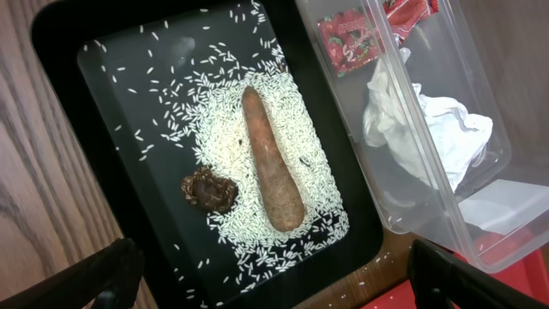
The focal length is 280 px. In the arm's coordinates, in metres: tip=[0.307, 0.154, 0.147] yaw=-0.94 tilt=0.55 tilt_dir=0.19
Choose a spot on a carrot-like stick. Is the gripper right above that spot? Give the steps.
Carrot-like stick: at (270, 163)
Spot straight below the gripper: (227, 200)
Gap right in the picture ≈ 0.033 m
Gap up in the picture ≈ 0.033 m
Picture right, in the arm's axes = (cos(yaw), sin(yaw)) = (cos(-0.94), sin(-0.94)) = (0.590, -0.808)
Picture up, in the arm's axes = (-sin(yaw), cos(yaw)) = (0.808, 0.590)
Move = gap right · picture right + gap up · picture up = 0.033 · (0.590, -0.808) + 0.033 · (0.808, 0.590) = (0.046, -0.007) m
Goal = tip + move = (0.307, 0.154) + (0.046, -0.007) = (0.353, 0.147) m
Length of the move = √(0.046² + (-0.007)²) = 0.047 m
Lined up (within 0.02 m)? 0.047 ≥ 0.02, so no
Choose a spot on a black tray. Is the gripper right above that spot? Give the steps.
Black tray: at (59, 51)
Spot straight below the gripper: (227, 200)
Gap right in the picture ≈ -0.135 m
Gap up in the picture ≈ 0.119 m
Picture right, in the arm's axes = (cos(yaw), sin(yaw)) = (cos(-0.94), sin(-0.94)) = (0.590, -0.808)
Picture up, in the arm's axes = (-sin(yaw), cos(yaw)) = (0.808, 0.590)
Move = gap right · picture right + gap up · picture up = -0.135 · (0.590, -0.808) + 0.119 · (0.808, 0.590) = (0.017, 0.179) m
Goal = tip + move = (0.307, 0.154) + (0.017, 0.179) = (0.324, 0.333) m
Length of the move = √(0.017² + 0.179²) = 0.180 m
Lined up (within 0.02 m)? 0.180 ≥ 0.02, so no
